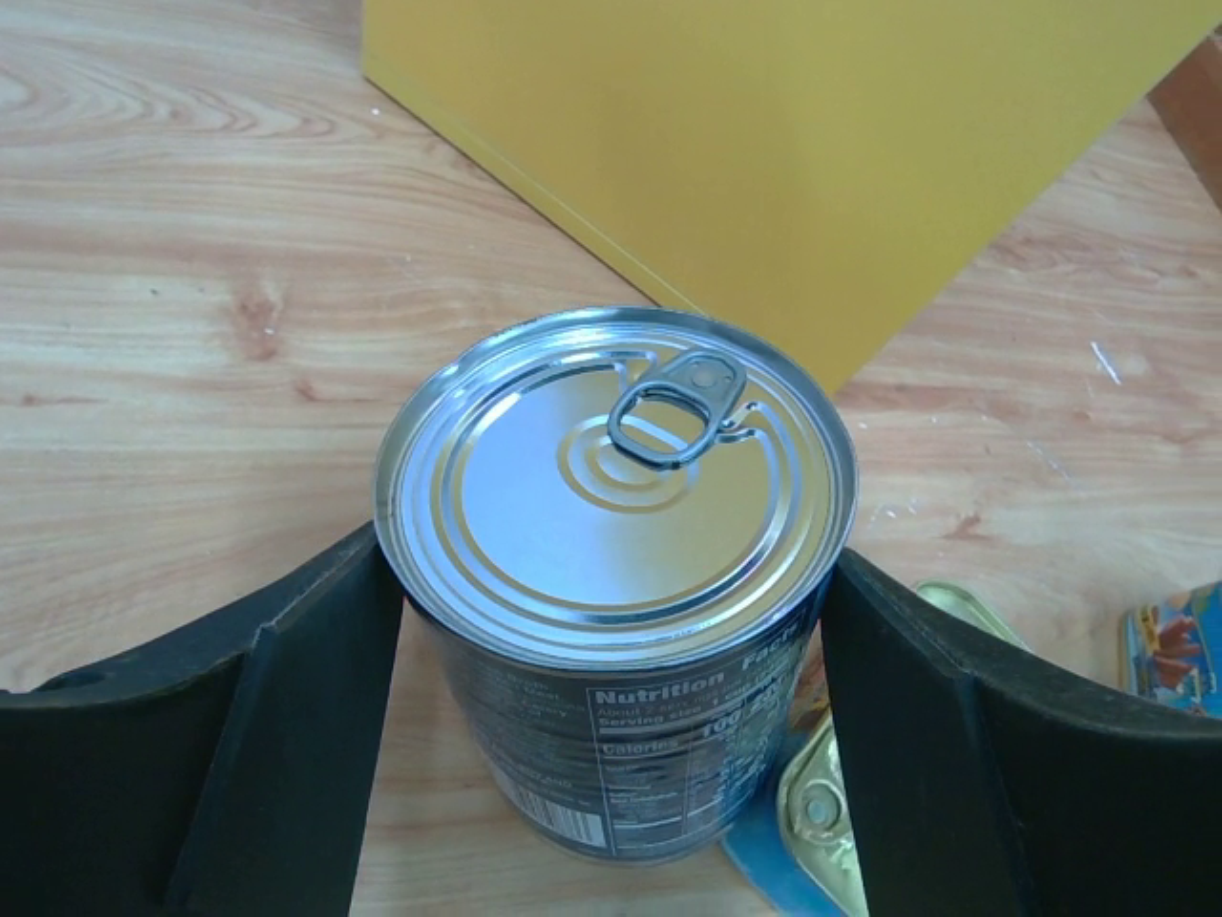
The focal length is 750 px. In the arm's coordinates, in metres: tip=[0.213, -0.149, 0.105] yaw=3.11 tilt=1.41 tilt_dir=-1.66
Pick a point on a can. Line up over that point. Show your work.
Can: at (617, 491)
Where the gripper would land: (619, 558)
Offset right in the picture ≈ -0.008 m
Offset up in the picture ≈ 0.001 m
Picture right, in the arm's axes = (cos(yaw), sin(yaw)) = (cos(3.11), sin(3.11)) = (-1.000, 0.032)
Picture up, in the arm's axes = (-sin(yaw), cos(yaw)) = (-0.032, -1.000)
Move = offset right · picture right + offset up · picture up = -0.008 · (-1.000, 0.032) + 0.001 · (-0.032, -1.000) = (0.008, -0.001) m
Target = tip + move = (0.213, -0.149) + (0.008, -0.001) = (0.221, -0.150) m
Length of the move = √(0.008² + (-0.001)²) = 0.008 m
Lined up to begin with (within 0.02 m)? 0.008 < 0.02, so yes
